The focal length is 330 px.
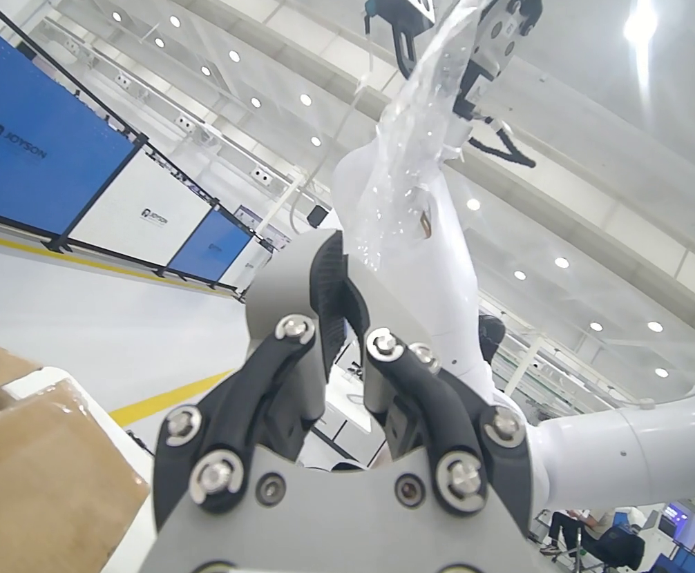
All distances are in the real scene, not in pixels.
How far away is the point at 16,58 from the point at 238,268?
3994mm

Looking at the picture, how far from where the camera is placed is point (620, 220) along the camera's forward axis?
5.436m

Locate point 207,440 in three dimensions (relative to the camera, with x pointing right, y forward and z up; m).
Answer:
(-0.029, 0.070, -0.032)

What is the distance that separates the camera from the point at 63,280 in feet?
7.185

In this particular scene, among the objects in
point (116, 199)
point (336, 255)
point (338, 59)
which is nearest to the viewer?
point (336, 255)

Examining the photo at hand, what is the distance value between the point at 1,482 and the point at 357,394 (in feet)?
6.031

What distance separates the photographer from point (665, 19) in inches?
127.01

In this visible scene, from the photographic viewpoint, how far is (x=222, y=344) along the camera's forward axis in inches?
133.33

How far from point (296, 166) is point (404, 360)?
301.39 inches

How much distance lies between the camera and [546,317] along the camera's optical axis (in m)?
7.482

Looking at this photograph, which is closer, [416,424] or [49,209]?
[416,424]

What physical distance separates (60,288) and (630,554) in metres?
5.831

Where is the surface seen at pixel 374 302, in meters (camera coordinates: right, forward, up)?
(0.009, 0.110, -0.005)

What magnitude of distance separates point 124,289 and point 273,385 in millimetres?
3356

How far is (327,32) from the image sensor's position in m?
5.521

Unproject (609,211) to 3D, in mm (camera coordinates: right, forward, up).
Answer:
(4462, 5438, 1264)

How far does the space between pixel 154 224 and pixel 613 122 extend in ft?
20.686

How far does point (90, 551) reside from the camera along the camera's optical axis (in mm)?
196

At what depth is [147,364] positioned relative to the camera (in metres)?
2.110

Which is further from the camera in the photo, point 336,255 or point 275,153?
point 275,153

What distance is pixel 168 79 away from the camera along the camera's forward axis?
6.491 meters

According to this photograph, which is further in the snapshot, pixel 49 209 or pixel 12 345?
pixel 49 209

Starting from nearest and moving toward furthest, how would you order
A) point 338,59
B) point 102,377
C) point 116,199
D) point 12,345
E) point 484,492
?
point 484,492 < point 12,345 < point 102,377 < point 116,199 < point 338,59
